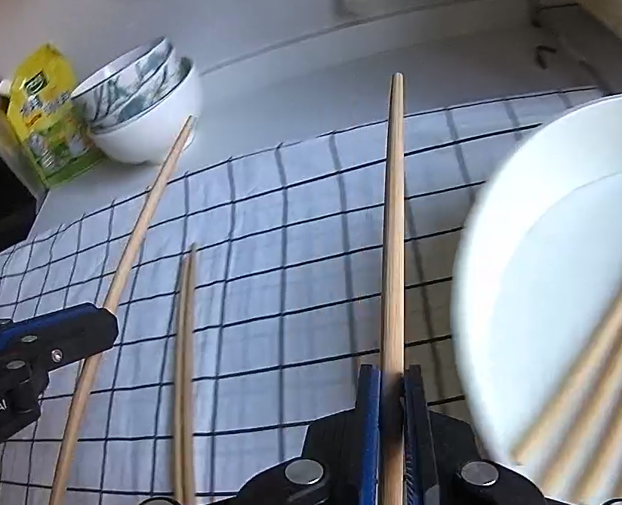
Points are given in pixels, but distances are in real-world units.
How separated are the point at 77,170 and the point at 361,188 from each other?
418 mm

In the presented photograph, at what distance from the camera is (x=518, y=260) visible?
0.242 m

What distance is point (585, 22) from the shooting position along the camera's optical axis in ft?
1.260

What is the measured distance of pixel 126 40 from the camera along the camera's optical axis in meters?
0.480

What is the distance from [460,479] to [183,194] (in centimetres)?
37.9

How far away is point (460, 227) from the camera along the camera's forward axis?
0.986 ft

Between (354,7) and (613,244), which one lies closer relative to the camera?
(613,244)

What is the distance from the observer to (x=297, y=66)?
50.7cm

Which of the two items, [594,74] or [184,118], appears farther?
[184,118]

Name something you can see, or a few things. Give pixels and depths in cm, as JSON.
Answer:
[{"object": "white basin", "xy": [482, 213], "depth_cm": 20.1}, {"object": "checked cloth", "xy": [294, 229], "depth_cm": 35.1}, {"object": "loose chopstick", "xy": [186, 364], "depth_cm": 30.3}]

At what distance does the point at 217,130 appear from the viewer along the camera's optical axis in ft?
1.627

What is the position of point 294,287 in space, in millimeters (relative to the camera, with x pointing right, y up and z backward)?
(-12, -24, -318)

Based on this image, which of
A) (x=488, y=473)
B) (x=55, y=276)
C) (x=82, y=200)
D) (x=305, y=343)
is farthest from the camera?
(x=82, y=200)

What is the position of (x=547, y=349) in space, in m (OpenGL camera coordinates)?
(0.116, -0.048, -0.204)

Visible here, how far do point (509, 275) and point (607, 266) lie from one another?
58mm

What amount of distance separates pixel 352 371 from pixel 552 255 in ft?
0.440

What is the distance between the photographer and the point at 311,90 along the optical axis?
0.483 meters

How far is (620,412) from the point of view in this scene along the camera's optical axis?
168 mm
